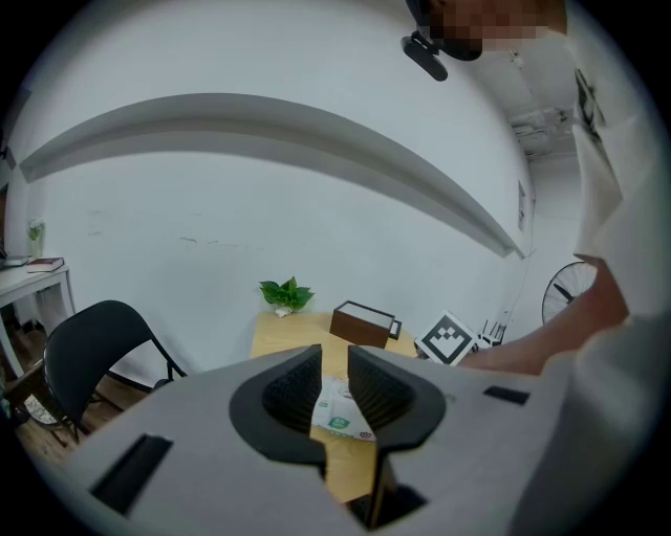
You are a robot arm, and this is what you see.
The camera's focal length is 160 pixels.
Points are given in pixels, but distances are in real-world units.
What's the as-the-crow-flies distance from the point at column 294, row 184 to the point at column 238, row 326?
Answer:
25.3in.
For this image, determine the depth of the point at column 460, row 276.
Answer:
41.0in.
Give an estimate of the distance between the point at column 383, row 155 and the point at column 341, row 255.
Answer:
19.7in.
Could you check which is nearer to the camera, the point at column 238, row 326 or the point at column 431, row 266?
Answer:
The point at column 238, row 326.
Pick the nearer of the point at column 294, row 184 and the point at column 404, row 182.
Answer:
The point at column 294, row 184.
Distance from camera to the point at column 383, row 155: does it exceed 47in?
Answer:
No.
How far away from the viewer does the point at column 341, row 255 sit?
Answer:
27.4in.
